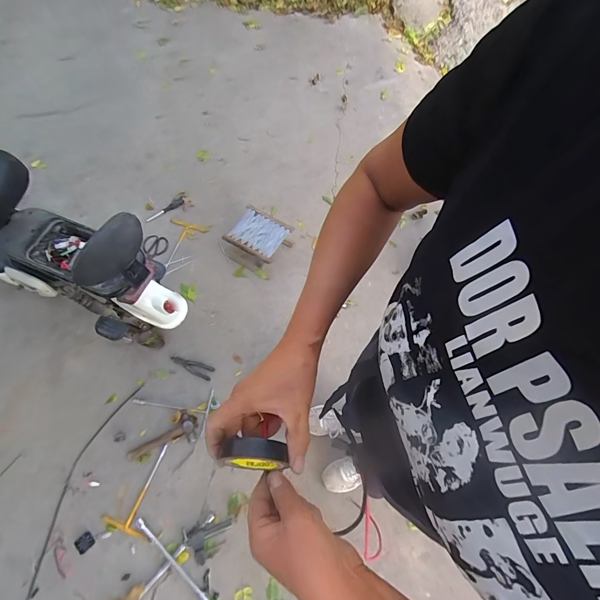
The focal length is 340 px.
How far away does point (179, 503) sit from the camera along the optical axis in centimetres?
119.1

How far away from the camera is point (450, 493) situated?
0.205 metres

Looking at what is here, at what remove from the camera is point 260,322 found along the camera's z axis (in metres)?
1.460

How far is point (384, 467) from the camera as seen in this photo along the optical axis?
66.8 cm

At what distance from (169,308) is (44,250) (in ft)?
1.185

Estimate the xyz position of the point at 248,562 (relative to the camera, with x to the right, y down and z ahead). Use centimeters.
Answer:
(-16.8, 85.1, 111.0)

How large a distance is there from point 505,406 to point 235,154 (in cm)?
183.9

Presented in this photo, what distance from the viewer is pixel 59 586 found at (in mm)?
1119

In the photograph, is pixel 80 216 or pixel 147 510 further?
pixel 80 216

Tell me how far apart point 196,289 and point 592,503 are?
1.468 m

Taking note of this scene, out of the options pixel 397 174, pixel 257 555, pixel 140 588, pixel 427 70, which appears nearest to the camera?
pixel 257 555

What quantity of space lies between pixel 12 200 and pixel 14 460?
3.151 feet

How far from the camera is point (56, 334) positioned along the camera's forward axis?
1.351 metres

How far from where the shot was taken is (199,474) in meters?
1.242

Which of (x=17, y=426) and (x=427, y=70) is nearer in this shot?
(x=17, y=426)

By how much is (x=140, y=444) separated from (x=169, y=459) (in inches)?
5.33

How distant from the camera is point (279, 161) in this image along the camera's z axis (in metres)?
1.805

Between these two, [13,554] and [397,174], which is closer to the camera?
[397,174]

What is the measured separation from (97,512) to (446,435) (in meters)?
1.412

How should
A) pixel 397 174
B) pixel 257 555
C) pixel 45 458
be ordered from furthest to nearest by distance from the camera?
pixel 45 458, pixel 397 174, pixel 257 555

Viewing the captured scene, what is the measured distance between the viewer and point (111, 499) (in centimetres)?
121.3

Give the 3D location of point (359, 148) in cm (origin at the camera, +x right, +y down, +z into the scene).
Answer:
(32.4, -83.0, 187.7)

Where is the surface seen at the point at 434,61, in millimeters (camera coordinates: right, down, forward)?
(872, -1547, 2226)
